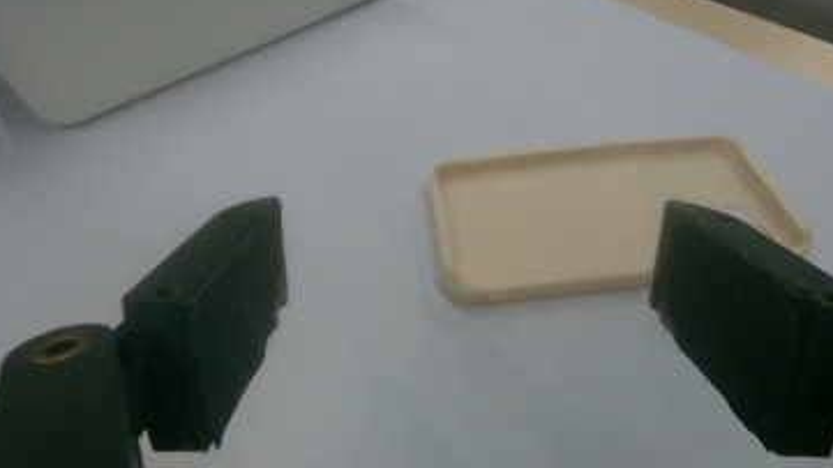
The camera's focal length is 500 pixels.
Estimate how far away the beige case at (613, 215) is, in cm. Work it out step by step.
Real size ~ 16.8 cm
Edges: (438, 235), (780, 198)
Apparent size = sqrt((780 - 438)**2 + (235 - 198)**2) = 344 px
Distance = focal length * real size / apparent size = 500 * 16.8 / 344 = 24.4 cm
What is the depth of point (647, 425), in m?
0.18
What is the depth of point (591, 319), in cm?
21.3
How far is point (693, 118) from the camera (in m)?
0.30
